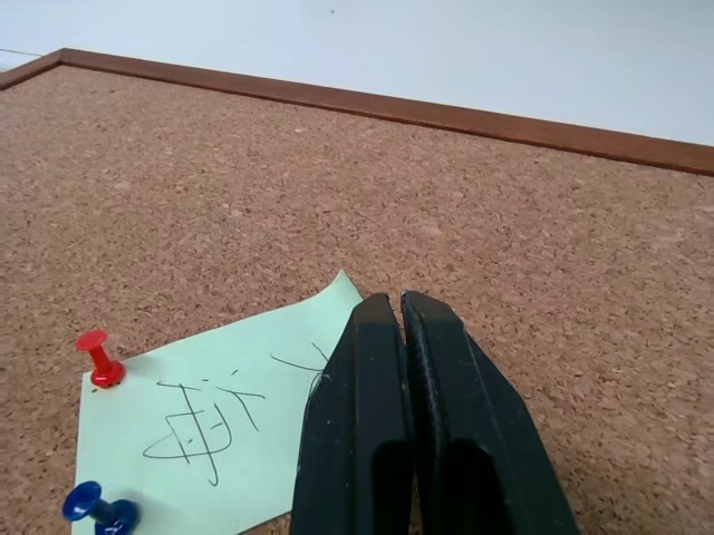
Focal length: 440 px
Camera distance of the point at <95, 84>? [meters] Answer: The depth is 0.245 meters.
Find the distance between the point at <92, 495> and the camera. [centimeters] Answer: Close to 7.8 centimeters.
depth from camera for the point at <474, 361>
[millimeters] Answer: Estimated at 69 millimeters.
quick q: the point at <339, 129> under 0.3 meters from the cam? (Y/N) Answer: Y
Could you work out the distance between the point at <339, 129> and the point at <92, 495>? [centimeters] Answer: roughly 15.6 centimeters
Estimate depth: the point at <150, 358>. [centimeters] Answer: Its depth is about 11.3 centimeters.
